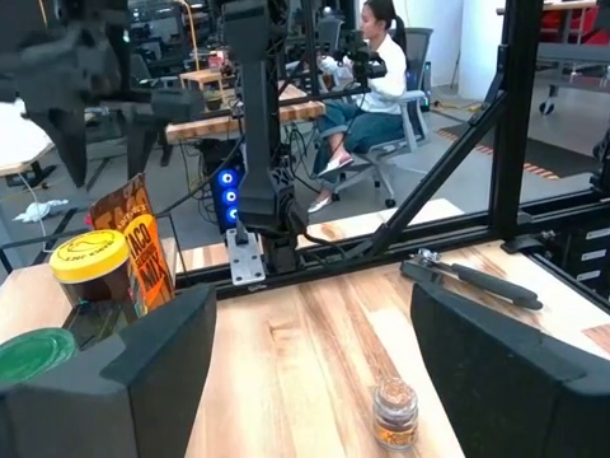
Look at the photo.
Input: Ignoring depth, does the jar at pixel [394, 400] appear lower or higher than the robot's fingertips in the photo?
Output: The jar at pixel [394, 400] is lower in the photo.
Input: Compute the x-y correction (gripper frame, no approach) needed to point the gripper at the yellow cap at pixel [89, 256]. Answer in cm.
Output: To line the gripper up with the yellow cap at pixel [89, 256] in its own frame, it should move 13.5 cm left and 4.9 cm down.
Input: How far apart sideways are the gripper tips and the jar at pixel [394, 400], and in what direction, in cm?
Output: 9.0 cm right to line up with the jar at pixel [394, 400].
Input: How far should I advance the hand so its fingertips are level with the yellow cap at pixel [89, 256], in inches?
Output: Estimated 5.7 in.
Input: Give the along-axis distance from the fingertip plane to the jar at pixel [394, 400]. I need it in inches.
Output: Close to 7.8 in.
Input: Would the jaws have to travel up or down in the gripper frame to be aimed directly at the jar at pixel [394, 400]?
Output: To aim directly at the jar at pixel [394, 400], the end effector must shift, in its own frame, down.
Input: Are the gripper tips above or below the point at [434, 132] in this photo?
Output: In the photo, the gripper tips are below the point at [434, 132].
